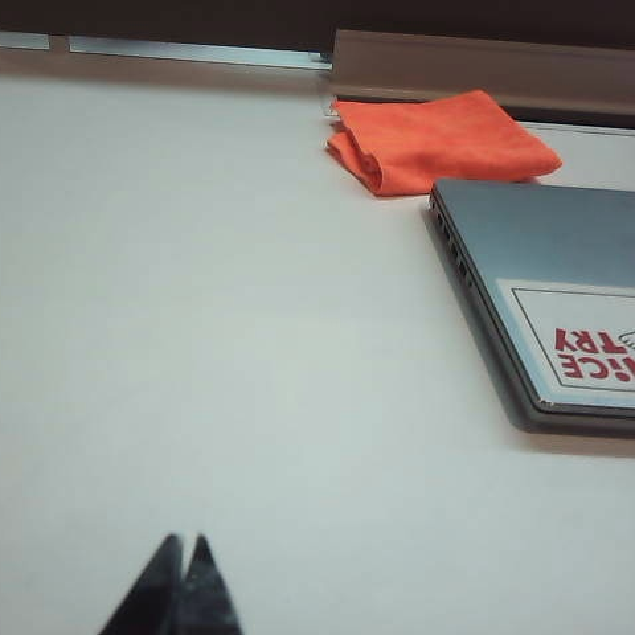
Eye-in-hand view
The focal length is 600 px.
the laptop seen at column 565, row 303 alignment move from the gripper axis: Right by 18.1 cm / down by 7.3 cm.
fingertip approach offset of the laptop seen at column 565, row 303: 22.9 cm.
